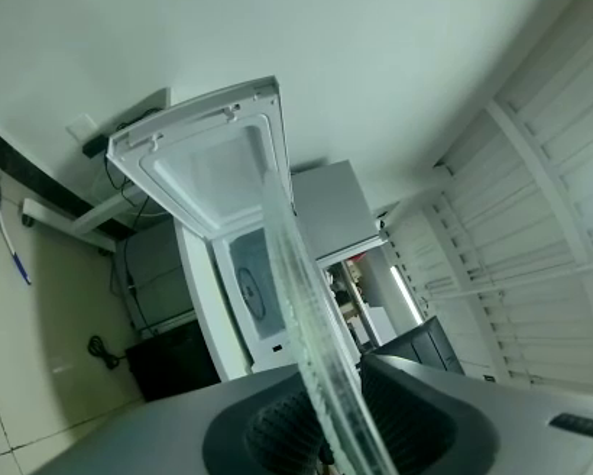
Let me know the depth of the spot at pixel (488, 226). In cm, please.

It's roughly 177.2 cm from the lens.

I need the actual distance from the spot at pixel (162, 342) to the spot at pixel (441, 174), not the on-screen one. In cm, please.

Somewhere around 284.3 cm.

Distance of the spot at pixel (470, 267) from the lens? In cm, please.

216.8 cm or so.

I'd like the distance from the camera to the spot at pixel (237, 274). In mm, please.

Around 628 mm.

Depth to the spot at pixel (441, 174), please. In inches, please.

Its depth is about 82.0 in.

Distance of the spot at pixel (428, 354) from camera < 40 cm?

No.

